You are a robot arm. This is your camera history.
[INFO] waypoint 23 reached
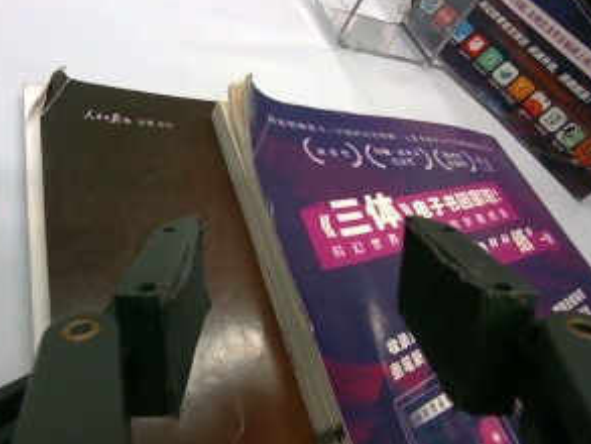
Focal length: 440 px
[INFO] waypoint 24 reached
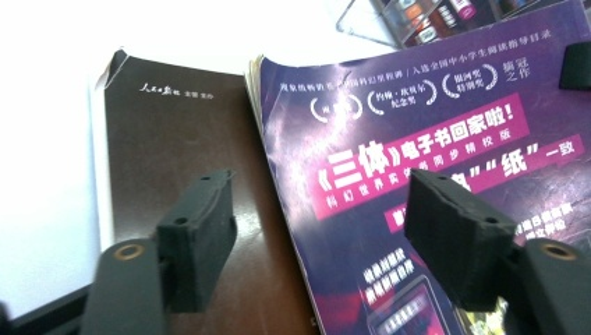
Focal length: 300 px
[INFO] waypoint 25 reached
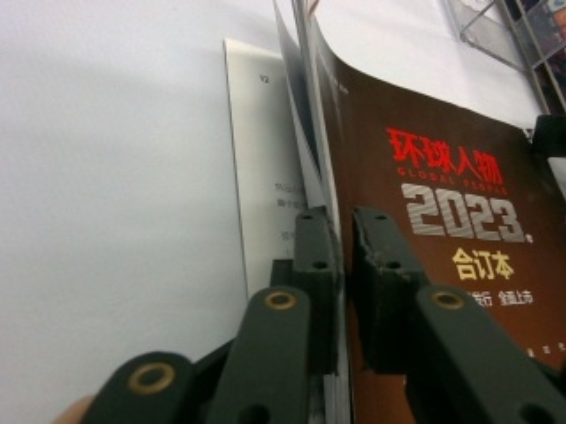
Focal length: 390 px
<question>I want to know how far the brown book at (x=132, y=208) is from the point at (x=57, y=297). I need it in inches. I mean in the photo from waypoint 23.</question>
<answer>1.5 inches</answer>
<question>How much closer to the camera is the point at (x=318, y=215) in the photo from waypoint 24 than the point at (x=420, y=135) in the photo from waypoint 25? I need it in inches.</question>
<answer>1.5 inches</answer>
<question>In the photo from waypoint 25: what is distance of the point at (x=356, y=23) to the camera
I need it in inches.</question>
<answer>7.7 inches</answer>
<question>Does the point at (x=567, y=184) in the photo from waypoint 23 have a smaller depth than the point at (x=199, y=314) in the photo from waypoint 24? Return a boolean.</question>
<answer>false</answer>
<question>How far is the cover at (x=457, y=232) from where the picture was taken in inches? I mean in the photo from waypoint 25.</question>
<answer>6.3 inches</answer>
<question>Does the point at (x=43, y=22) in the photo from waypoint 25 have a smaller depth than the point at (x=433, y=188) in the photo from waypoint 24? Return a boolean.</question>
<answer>false</answer>
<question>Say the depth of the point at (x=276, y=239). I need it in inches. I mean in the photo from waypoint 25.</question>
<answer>4.7 inches</answer>
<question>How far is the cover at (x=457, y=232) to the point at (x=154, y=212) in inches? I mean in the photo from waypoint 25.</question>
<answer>4.8 inches</answer>
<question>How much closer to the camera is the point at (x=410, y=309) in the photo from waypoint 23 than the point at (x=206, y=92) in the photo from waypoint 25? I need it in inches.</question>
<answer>1.4 inches</answer>
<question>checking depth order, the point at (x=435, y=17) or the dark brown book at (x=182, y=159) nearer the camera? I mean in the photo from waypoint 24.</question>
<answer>the dark brown book at (x=182, y=159)</answer>
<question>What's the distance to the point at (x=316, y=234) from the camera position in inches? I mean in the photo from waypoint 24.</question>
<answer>5.2 inches</answer>
